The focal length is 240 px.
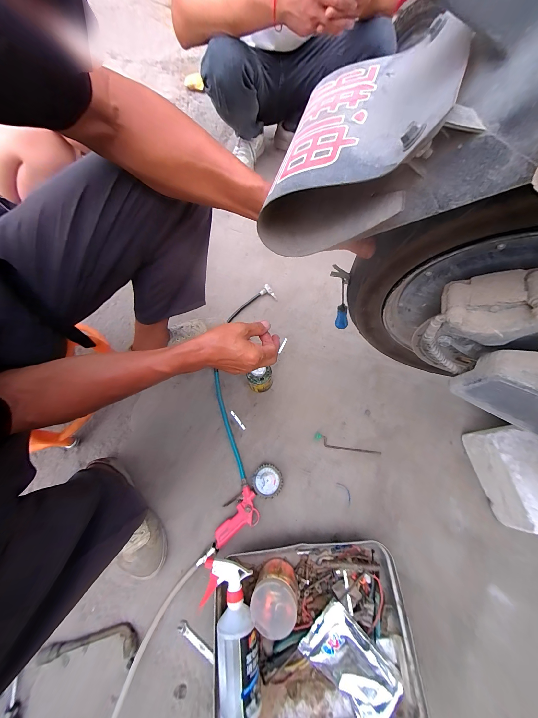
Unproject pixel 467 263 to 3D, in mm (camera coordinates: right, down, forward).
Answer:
(225, -109, 275)

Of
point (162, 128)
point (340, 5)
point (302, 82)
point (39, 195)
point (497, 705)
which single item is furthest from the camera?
point (302, 82)

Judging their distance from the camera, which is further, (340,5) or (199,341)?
(340,5)

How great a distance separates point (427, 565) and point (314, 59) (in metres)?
1.432

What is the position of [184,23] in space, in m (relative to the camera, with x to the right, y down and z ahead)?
(-0.206, -0.816, 0.589)

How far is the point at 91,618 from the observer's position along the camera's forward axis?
486 mm

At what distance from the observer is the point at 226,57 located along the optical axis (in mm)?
593

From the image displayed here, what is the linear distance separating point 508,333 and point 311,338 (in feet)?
1.674

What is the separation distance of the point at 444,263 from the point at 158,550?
2.349 feet

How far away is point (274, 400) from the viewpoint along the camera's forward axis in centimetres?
66.2

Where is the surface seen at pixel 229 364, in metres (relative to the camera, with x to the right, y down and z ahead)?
(-0.064, 0.008, 0.398)

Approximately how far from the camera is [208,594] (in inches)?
18.08

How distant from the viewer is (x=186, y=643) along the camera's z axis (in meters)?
0.484

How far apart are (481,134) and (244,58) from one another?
2.622 ft

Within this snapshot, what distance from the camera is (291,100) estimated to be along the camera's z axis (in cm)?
90.2

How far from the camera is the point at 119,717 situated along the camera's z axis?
430 millimetres

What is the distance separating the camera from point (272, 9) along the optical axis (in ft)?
1.776

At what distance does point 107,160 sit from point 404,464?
31.74 inches

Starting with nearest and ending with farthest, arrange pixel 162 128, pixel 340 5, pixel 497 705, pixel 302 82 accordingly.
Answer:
pixel 162 128, pixel 497 705, pixel 340 5, pixel 302 82

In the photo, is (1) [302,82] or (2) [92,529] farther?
(1) [302,82]

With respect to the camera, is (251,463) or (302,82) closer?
(251,463)

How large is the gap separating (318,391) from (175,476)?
0.420 m

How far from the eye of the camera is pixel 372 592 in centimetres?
48.4
